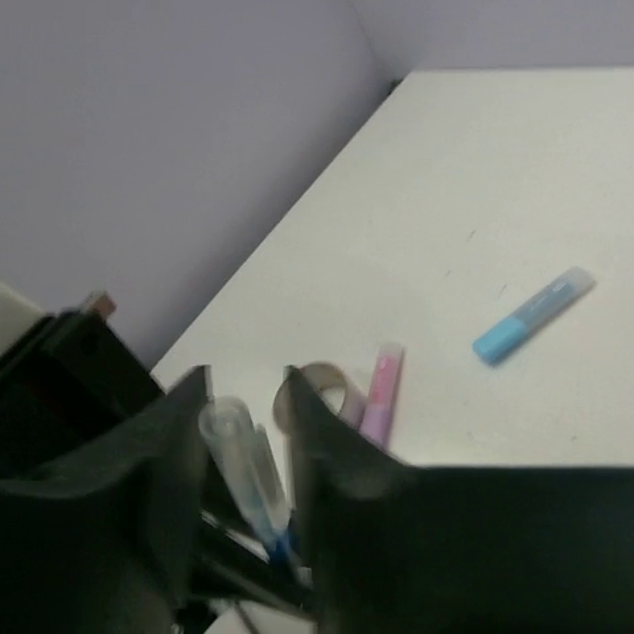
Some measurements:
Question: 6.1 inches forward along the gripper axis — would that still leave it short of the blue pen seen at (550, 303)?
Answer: yes

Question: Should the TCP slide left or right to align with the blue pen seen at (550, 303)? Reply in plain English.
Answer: The side of the gripper that the blue pen seen at (550, 303) is on is the right.

